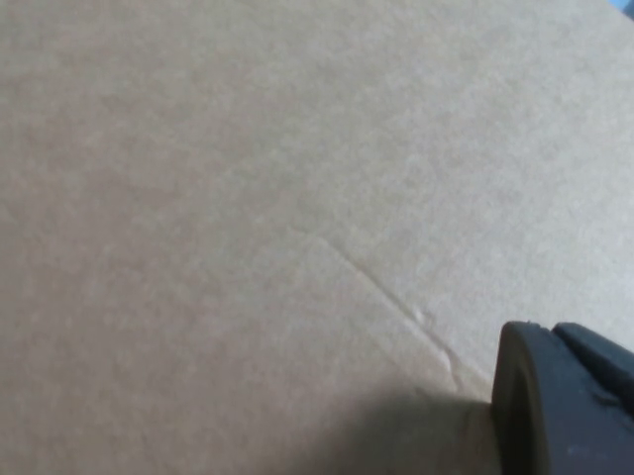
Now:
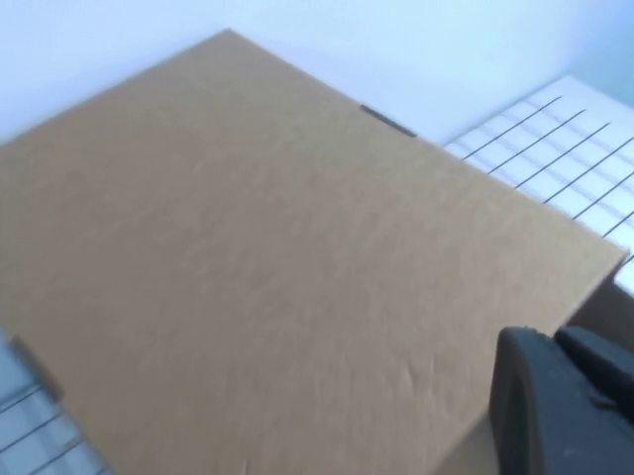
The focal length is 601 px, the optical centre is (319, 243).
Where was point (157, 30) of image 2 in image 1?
out of view
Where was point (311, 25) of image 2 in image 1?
out of view
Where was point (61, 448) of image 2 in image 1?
out of view
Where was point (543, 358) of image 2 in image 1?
on the gripper
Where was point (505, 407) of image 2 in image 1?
on the gripper
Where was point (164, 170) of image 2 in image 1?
out of view
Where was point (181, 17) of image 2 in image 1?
out of view
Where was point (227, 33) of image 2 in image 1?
out of view
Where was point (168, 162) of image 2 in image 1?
out of view
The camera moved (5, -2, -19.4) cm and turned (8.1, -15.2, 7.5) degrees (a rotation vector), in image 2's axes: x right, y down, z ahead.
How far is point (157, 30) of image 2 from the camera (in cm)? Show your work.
Same point in image 1: out of view, so can't triangulate
Estimated depth ≈ 43.1 cm
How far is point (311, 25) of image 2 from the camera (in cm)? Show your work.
Same point in image 1: out of view, so can't triangulate
Estimated depth ≈ 51.3 cm
